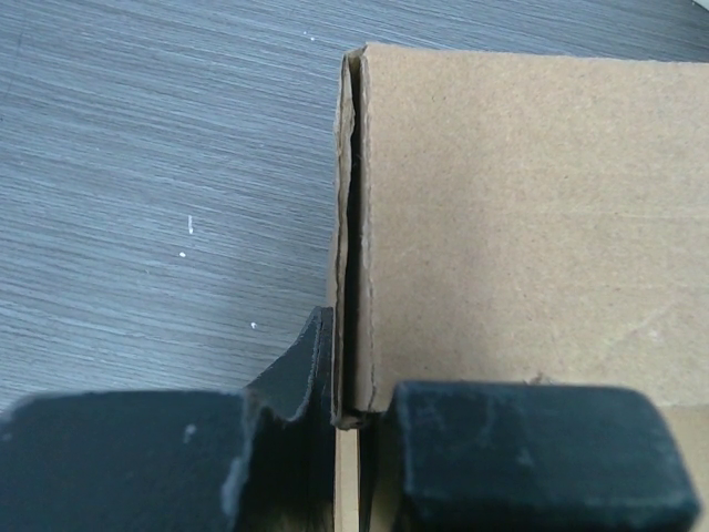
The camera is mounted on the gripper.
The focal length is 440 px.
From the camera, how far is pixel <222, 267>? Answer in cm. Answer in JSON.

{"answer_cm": 23.9}

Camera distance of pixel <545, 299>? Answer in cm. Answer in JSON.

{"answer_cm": 6.1}

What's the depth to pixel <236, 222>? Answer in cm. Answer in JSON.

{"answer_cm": 24.5}

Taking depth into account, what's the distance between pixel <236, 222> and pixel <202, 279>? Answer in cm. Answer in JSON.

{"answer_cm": 3.7}

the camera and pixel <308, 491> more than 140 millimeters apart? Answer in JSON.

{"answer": false}

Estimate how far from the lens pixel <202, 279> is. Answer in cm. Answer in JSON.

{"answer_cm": 23.6}

